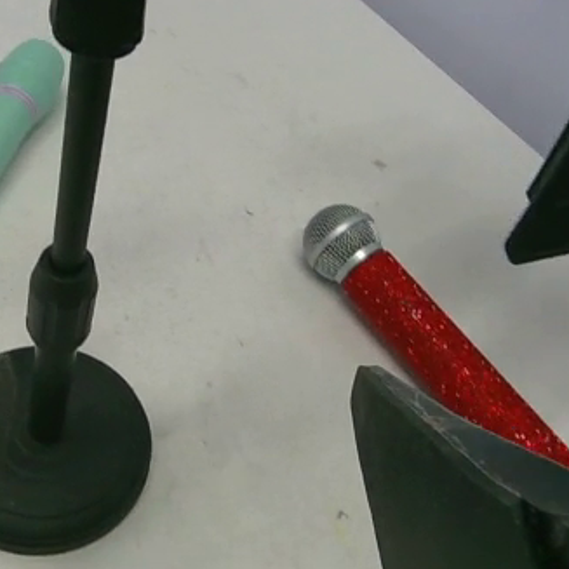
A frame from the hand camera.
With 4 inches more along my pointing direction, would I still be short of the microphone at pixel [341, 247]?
Yes
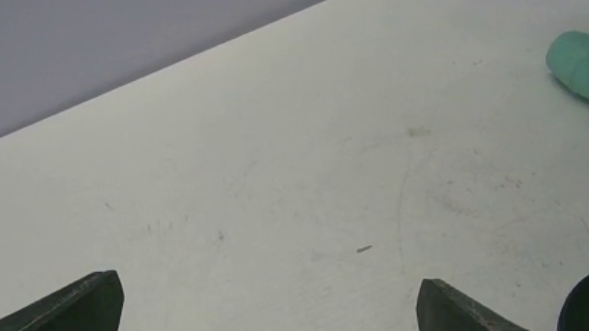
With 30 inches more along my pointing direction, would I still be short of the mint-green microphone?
No
